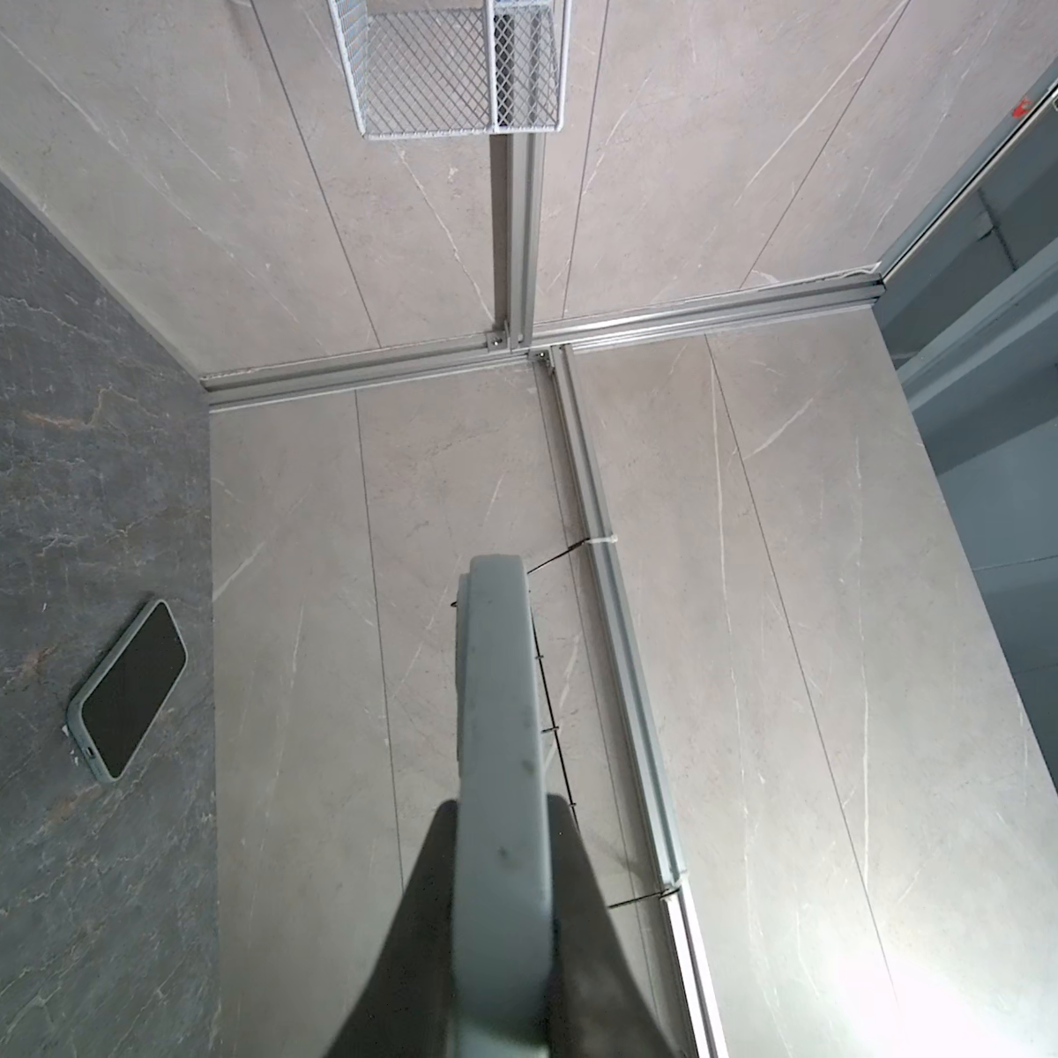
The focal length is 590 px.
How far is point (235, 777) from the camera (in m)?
0.694
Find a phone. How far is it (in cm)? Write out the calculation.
Pixel: (114, 707)
Edge pixels: (84, 759), (169, 611)
Apparent size = sqrt((169 - 84)**2 + (759 - 611)**2) = 171 px
Real size ~ 14.7 cm
Distance = focal length * real size / apparent size = 590 * 14.7 / 171 = 50.7 cm
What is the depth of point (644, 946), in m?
0.637
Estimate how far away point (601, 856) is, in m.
0.664
